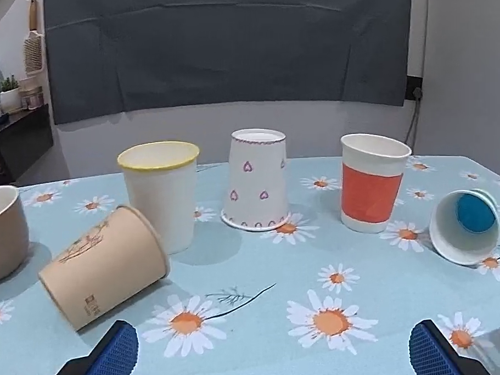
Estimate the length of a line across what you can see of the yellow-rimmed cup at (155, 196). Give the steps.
True span ≈ 6.0 cm
Edges: (127, 194), (195, 199)
Apparent span = √((195 − 127)² + (199 − 194)²) = 68 px
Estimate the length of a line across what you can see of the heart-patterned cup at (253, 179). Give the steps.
True span ≈ 5.8 cm
Edges: (229, 176), (286, 184)
Apparent span = √((286 − 229)² + (184 − 176)²) = 58 px
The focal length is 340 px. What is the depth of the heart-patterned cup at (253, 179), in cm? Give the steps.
Depth = focal length × true span ÷ apparent span = 340 × 5.8 ÷ 58 = 34.0 cm
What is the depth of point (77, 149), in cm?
91.5
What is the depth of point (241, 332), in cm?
22.7
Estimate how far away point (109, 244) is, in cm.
21.6
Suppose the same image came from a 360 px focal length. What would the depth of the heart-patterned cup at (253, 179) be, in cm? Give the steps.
Depth = focal length × true span ÷ apparent span = 360 × 5.8 ÷ 58 = 36.0 cm
